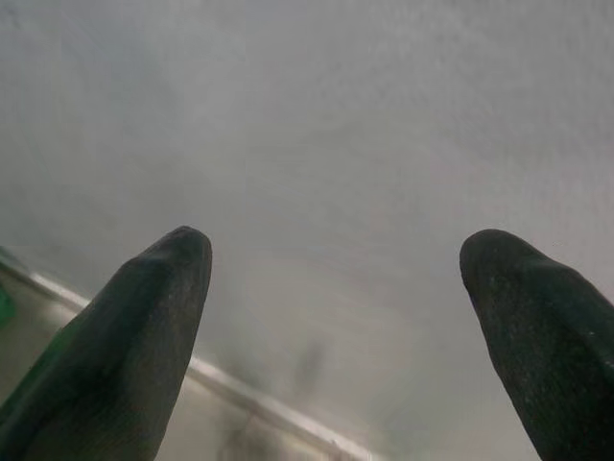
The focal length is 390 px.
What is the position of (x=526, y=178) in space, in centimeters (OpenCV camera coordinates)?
(9.2, -2.1, 16.4)

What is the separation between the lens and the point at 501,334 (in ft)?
0.273

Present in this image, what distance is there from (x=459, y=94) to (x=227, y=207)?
182 millimetres

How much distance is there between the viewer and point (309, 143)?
0.679 feet

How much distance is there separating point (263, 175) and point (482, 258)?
17.0cm

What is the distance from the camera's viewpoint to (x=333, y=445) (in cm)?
64.1

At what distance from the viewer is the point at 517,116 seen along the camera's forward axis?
0.149 metres

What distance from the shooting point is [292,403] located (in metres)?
0.603

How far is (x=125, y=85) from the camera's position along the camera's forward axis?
24.6cm

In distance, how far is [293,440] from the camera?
699 millimetres

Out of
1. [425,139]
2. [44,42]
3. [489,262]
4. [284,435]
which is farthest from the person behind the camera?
[284,435]

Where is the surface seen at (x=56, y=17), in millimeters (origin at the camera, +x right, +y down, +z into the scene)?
(-150, -126, 234)

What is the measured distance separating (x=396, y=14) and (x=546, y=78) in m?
0.057

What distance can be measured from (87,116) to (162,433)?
0.285 m

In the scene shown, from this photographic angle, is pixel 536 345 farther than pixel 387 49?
No

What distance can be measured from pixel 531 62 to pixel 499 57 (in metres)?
0.010

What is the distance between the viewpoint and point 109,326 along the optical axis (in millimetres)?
60

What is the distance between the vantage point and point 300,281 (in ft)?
1.025

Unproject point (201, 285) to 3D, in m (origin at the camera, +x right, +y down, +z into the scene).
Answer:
(-0.025, 0.014, 0.094)

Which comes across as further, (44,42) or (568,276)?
(44,42)

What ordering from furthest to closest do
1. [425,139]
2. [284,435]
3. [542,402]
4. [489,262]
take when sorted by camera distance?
1. [284,435]
2. [425,139]
3. [489,262]
4. [542,402]

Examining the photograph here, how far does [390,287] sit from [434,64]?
0.149 metres
